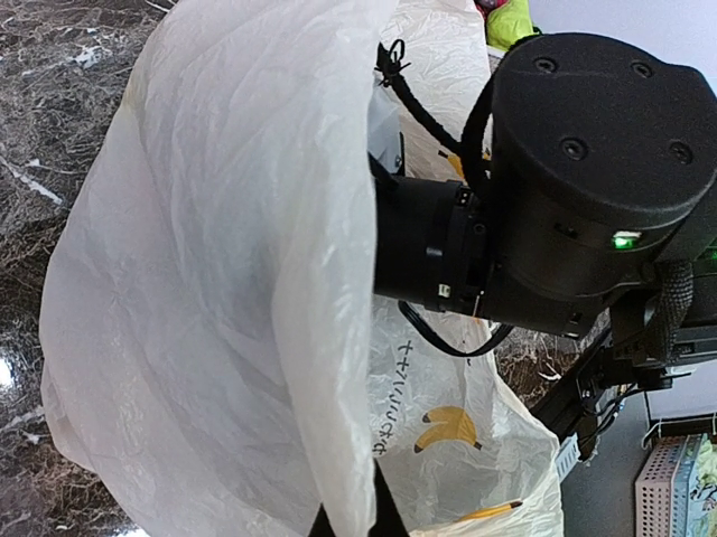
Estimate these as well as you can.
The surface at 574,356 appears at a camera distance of 18.5 inches.
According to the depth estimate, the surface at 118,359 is 7.6 inches from the camera.
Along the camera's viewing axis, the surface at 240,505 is 7.0 inches out.
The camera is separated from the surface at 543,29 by 24.4 inches.
